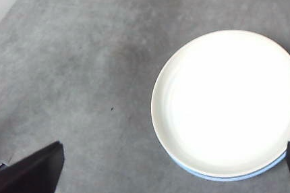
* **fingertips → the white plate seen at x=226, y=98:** 313 millimetres
